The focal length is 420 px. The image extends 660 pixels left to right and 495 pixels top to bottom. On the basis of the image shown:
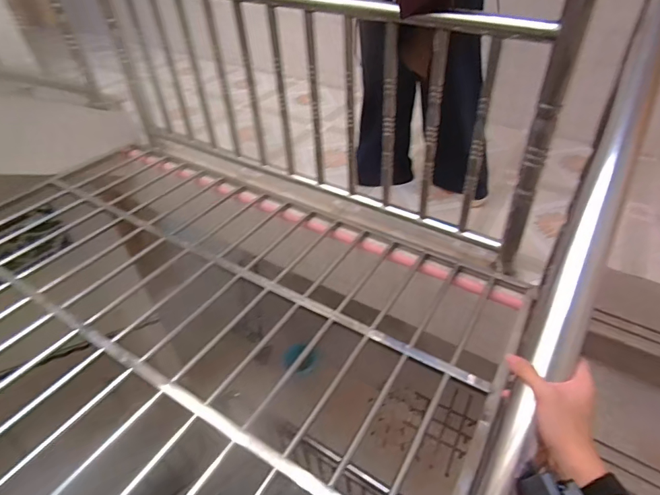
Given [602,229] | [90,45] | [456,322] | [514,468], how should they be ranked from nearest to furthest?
[514,468] < [602,229] < [456,322] < [90,45]

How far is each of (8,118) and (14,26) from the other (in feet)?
1.125

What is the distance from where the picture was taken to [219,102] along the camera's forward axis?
1611 millimetres

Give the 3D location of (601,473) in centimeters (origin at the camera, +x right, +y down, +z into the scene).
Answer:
(26.7, 22.0, 40.5)

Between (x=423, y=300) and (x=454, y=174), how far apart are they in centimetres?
52.4

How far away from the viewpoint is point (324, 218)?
1539 mm

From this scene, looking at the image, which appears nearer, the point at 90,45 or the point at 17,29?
the point at 17,29

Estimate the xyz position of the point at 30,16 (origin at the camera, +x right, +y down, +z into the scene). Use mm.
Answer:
(-1094, -858, 1586)

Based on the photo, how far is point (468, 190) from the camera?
3.923ft

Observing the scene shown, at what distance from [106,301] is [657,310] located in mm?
1650

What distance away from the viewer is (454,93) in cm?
135.2

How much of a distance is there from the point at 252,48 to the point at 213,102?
14.29 inches

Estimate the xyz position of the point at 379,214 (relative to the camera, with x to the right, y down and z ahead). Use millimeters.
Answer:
(176, -117, 1420)

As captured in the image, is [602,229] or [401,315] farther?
[401,315]

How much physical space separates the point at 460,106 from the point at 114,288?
4.133 feet

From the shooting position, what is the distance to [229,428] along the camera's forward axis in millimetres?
992

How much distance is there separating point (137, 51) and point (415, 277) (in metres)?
1.395

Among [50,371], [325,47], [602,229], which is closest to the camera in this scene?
[602,229]

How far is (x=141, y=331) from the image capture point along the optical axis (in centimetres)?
124.9

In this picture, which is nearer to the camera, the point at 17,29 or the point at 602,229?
the point at 602,229

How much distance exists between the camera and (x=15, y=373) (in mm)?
1150

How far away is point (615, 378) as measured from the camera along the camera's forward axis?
1.201m

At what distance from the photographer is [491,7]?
1156 millimetres
